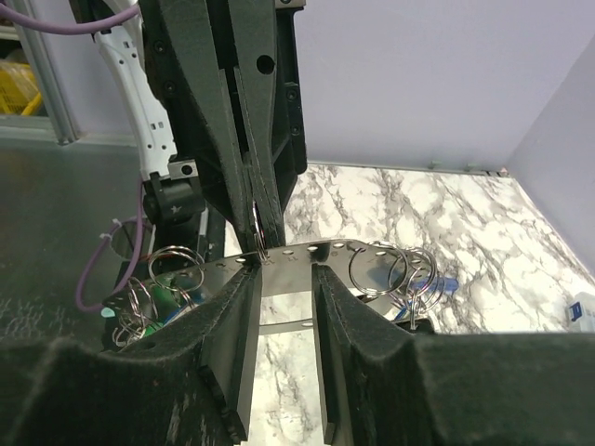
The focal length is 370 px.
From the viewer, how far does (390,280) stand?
15.8 centimetres

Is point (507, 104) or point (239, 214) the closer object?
point (239, 214)

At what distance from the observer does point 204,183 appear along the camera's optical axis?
190 mm

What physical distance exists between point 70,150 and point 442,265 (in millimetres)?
761

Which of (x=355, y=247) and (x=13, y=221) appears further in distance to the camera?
(x=13, y=221)

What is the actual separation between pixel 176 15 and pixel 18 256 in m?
0.56

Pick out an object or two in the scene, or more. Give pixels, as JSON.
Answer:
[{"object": "band", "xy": [316, 255]}, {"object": "small split ring", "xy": [257, 238]}]

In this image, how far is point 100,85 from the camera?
69.7 centimetres

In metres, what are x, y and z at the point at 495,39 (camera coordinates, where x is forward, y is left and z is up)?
(0.713, -0.385, 0.369)

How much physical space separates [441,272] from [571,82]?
0.53 m

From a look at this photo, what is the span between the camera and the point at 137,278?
54.8 cm

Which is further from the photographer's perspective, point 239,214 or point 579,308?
point 579,308

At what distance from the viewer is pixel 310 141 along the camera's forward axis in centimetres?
84.5

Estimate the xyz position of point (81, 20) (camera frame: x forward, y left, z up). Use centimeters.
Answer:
(43.5, 26.5, 24.8)

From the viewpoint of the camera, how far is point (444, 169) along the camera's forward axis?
3.013ft

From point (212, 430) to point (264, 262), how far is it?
7.4cm

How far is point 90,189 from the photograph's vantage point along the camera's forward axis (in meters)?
0.66

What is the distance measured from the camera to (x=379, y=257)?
0.490 ft
